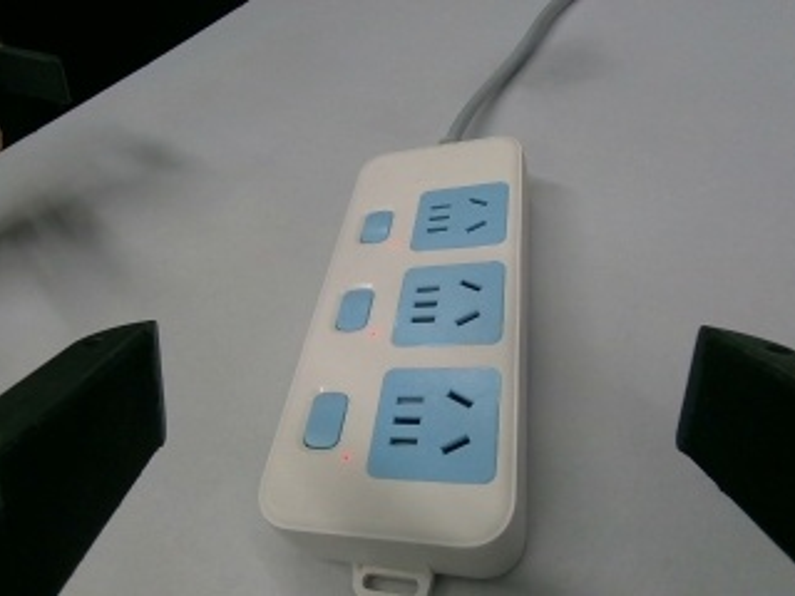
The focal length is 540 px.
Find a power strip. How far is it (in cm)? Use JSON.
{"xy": [393, 490], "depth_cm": 13.8}
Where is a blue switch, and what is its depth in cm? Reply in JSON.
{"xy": [356, 304], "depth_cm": 18.7}
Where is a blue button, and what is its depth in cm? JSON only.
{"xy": [326, 415], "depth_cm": 16.0}
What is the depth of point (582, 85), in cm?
27.9
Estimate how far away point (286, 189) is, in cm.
30.5
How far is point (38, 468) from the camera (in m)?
0.061
